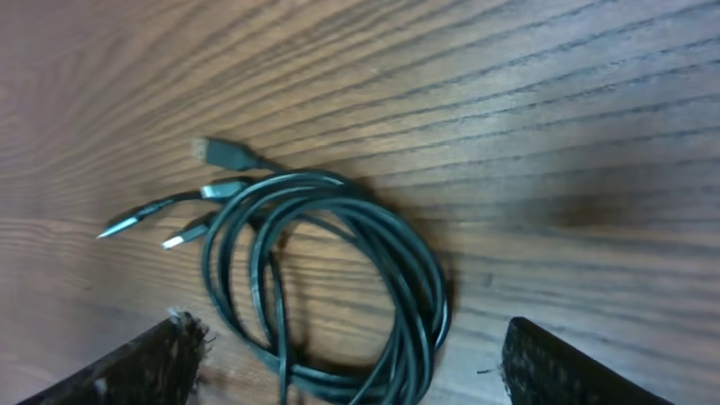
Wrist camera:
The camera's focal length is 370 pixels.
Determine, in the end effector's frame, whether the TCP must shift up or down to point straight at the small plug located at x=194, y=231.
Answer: It's down in the gripper's frame.
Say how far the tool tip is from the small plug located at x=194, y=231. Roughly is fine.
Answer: That's about 15 centimeters.
